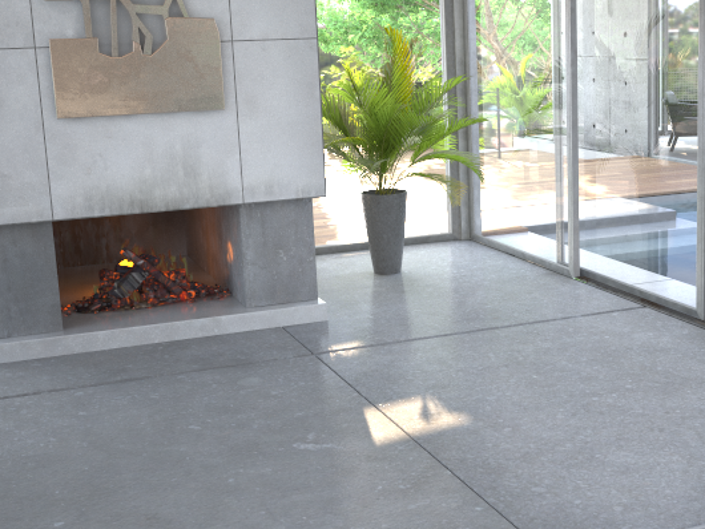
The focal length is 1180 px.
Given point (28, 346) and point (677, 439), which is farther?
point (28, 346)

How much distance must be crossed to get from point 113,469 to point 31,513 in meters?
0.47

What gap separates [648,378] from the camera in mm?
5799

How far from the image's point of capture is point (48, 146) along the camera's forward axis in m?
6.66

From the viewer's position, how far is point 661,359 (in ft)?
20.0

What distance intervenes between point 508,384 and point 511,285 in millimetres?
2271

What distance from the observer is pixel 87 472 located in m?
5.01

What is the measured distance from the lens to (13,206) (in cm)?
666

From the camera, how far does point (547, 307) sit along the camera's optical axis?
735 cm

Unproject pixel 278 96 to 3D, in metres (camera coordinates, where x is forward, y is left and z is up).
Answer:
(7.00, 0.43, 0.99)

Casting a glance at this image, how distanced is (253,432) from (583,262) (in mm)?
3558

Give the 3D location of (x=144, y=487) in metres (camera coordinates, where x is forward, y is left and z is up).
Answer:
(4.81, 0.82, -0.89)

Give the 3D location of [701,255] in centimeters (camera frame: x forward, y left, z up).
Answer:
(675, -204, 5)

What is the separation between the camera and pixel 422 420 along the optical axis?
5384 mm

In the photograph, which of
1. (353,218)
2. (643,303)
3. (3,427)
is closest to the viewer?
(3,427)

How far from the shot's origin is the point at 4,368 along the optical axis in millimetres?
6669

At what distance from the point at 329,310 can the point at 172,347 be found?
1133 mm

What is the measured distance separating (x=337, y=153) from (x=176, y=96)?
6.90 ft

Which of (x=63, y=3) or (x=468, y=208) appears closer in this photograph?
(x=63, y=3)

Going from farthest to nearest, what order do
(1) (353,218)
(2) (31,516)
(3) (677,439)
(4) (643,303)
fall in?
(1) (353,218), (4) (643,303), (3) (677,439), (2) (31,516)

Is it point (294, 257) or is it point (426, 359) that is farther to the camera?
point (294, 257)

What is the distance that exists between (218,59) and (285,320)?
1610 mm

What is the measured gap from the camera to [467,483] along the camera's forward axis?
462cm
